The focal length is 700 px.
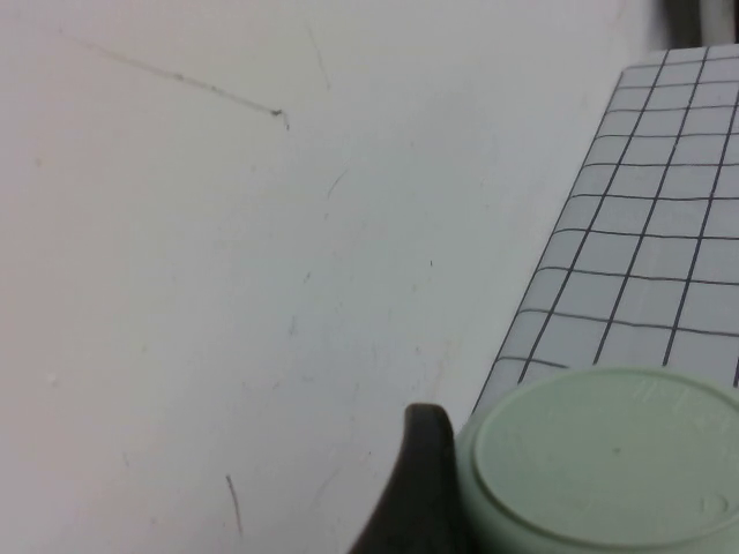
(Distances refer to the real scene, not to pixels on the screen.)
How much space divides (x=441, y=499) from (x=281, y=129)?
24.4 cm

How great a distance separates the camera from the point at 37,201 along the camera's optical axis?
0.702ft

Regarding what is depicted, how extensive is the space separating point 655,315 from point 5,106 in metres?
0.43

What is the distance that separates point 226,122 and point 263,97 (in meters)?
0.03

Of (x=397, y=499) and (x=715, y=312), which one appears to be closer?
(x=397, y=499)

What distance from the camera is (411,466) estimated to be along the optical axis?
9.2 cm

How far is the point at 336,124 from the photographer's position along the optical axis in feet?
1.10

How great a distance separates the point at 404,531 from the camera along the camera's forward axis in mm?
78

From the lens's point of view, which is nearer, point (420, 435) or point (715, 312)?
point (420, 435)

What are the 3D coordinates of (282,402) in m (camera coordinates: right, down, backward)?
(-0.040, 0.053, -0.315)

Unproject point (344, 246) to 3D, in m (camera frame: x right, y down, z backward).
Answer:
(-0.014, -0.019, -0.349)

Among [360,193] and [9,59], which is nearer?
[9,59]

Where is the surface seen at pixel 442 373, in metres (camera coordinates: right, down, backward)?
(0.045, 0.056, -0.444)

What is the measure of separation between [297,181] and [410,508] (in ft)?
0.81

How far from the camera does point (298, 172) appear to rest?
1.034 ft

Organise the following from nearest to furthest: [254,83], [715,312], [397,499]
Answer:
1. [397,499]
2. [254,83]
3. [715,312]

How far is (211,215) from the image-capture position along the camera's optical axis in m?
0.27

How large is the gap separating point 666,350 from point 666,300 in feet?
0.15

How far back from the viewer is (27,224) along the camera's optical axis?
212mm

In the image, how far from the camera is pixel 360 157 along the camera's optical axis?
35.4 cm

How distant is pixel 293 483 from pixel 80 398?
0.12m

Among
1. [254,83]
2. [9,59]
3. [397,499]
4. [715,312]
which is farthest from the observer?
[715,312]

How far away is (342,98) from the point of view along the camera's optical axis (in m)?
0.34
